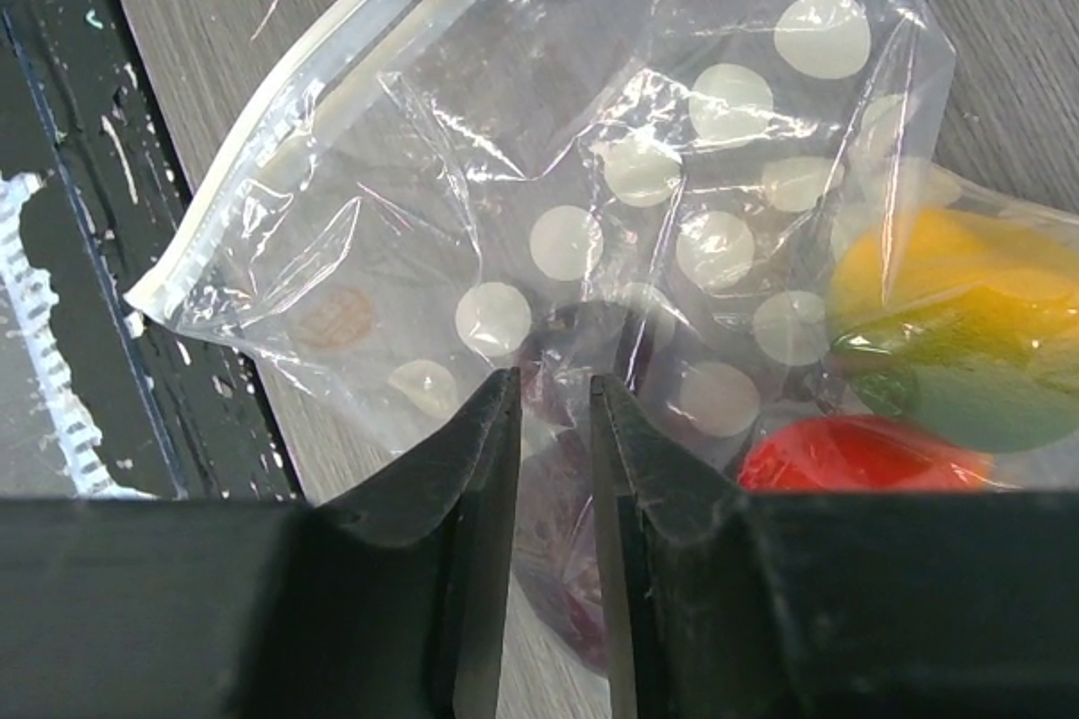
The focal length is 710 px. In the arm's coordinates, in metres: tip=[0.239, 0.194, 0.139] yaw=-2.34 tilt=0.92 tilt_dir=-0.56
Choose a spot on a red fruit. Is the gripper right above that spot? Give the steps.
Red fruit: pixel (849, 451)
Where the gripper would land: (644, 353)
Gap right in the image ≈ 0.068 m
Gap up in the image ≈ -0.024 m
Image right, in the arm's axes = (cos(yaw), sin(yaw)) = (cos(-2.34), sin(-2.34)) = (-0.696, -0.718)
Image up, in the arm's axes = (-sin(yaw), cos(yaw)) = (0.718, -0.696)
Move = gap right * image right + gap up * image up = 0.068 * (-0.696, -0.718) + (-0.024) * (0.718, -0.696) = (-0.065, -0.032) m
Target = tip + move = (0.239, 0.194) + (-0.065, -0.032) = (0.174, 0.162) m
Distance to move = sqrt((-0.065)^2 + (-0.032)^2) = 0.072 m
Lined up (within 0.02 m)? 0.072 >= 0.02, so no
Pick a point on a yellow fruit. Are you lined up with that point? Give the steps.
Yellow fruit: pixel (992, 344)
Where the gripper would land: (644, 353)
Gap right in the image ≈ 0.098 m
Gap up in the image ≈ 0.008 m
Image right, in the arm's axes = (cos(yaw), sin(yaw)) = (cos(-2.34), sin(-2.34)) = (-0.696, -0.718)
Image up, in the arm's axes = (-sin(yaw), cos(yaw)) = (0.718, -0.696)
Move = gap right * image right + gap up * image up = 0.098 * (-0.696, -0.718) + 0.008 * (0.718, -0.696) = (-0.062, -0.076) m
Target = tip + move = (0.239, 0.194) + (-0.062, -0.076) = (0.177, 0.118) m
Distance to move = sqrt((-0.062)^2 + (-0.076)^2) = 0.098 m
Lined up (within 0.02 m)? 0.098 >= 0.02, so no
